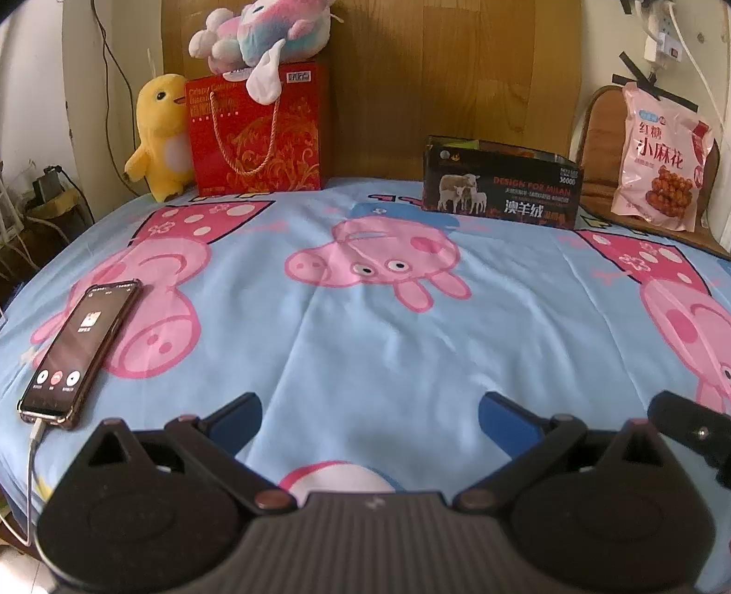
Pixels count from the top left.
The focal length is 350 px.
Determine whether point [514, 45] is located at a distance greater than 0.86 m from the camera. No
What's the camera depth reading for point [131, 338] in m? Looking through the camera, point [131, 338] is about 0.225 m away.
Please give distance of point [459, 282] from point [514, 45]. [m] The distance from point [459, 282] to point [514, 45] is 0.431 m.
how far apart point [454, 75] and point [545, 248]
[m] Straight-line distance, point [454, 75] to point [545, 248]: 0.327 m.
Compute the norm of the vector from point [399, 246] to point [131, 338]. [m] The segment joining point [399, 246] and point [131, 338] has a length of 0.253 m.
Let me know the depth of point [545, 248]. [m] Along the camera's viewing axis, point [545, 248] is 0.328 m out.
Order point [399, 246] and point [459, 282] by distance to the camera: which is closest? The nearer to the camera, of point [399, 246] and point [459, 282], is point [459, 282].
